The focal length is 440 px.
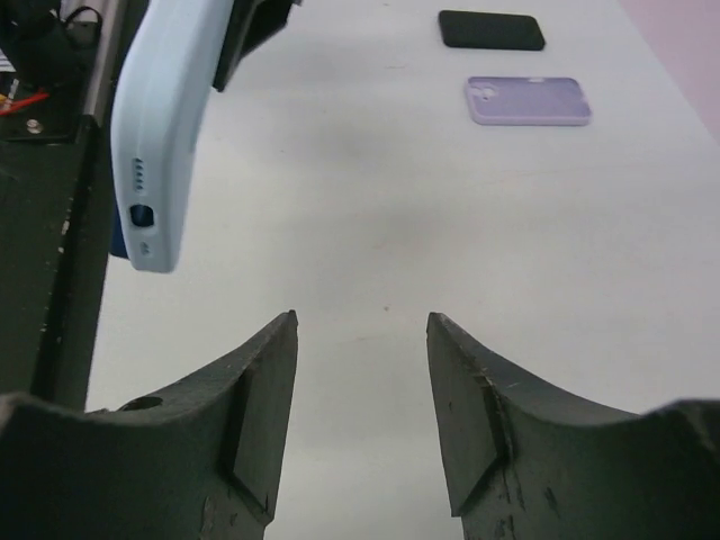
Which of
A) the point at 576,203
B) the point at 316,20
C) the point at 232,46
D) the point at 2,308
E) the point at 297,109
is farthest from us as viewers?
the point at 316,20

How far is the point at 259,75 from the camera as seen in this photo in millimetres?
536

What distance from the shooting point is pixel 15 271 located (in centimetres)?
38.0

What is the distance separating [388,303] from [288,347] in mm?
268

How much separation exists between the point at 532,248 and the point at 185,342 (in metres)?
0.34

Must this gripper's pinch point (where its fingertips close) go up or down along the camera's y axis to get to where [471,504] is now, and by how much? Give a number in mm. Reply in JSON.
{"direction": "down", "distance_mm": 31}

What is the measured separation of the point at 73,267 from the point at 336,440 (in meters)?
0.29

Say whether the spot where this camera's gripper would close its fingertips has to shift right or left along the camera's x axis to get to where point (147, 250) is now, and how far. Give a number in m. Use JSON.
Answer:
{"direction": "left", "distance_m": 0.060}

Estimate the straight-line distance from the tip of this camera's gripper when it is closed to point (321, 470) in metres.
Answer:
0.22

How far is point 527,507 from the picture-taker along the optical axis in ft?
0.21

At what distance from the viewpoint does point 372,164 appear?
0.48 metres

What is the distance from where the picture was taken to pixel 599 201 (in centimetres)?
47.8

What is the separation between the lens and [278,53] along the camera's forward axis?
560 millimetres

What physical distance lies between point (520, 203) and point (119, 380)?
41.3cm

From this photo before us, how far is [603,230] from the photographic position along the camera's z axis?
0.46 meters

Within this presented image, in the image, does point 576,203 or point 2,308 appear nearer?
point 2,308

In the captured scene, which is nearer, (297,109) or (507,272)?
(507,272)

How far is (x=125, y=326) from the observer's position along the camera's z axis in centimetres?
36.9

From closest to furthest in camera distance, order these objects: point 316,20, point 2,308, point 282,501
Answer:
point 282,501 < point 2,308 < point 316,20

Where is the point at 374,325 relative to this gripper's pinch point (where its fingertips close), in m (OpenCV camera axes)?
(0.009, 0.030, 0.237)

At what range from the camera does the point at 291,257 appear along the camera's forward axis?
414 millimetres

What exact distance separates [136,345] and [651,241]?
50.8cm

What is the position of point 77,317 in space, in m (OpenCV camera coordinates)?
(-0.251, 0.039, 0.379)

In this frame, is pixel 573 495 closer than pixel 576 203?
Yes

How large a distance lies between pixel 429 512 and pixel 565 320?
209mm

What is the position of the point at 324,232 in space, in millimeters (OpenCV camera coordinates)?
(-40, -39, 431)

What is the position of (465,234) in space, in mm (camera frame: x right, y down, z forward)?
(100, -38, 442)
